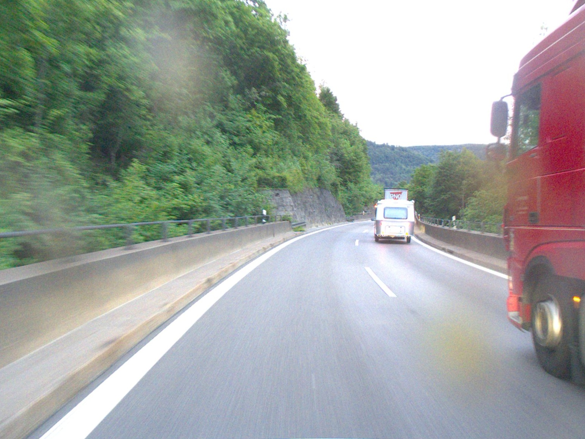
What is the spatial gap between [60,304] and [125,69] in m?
22.7

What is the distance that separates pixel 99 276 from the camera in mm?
7815

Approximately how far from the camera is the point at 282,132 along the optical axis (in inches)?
2290

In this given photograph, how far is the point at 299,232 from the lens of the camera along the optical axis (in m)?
39.9

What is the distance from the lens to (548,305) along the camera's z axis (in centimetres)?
628

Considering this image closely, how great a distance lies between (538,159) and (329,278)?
8.83 metres

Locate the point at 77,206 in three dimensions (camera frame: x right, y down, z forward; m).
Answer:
(-8.25, -0.49, 23.60)

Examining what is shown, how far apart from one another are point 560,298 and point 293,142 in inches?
2226

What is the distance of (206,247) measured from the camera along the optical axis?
1575 centimetres

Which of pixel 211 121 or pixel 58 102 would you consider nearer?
pixel 58 102

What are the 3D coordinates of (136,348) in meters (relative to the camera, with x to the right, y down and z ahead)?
(-1.70, 1.34, 6.72)

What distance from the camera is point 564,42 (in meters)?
5.93

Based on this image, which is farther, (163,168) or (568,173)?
(163,168)

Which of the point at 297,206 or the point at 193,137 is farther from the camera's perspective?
the point at 297,206

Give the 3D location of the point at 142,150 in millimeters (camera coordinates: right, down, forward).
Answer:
(-9768, -4278, 39856)

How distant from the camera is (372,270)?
56.4ft

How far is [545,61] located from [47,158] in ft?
74.1

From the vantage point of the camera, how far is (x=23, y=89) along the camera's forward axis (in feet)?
80.8

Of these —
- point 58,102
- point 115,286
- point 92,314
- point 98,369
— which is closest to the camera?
point 98,369

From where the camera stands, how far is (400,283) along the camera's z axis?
14.0 meters

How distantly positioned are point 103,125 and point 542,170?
1257 inches

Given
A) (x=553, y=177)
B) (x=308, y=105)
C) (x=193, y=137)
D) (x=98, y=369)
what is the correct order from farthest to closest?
1. (x=308, y=105)
2. (x=193, y=137)
3. (x=553, y=177)
4. (x=98, y=369)

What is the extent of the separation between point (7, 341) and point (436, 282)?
10712 millimetres
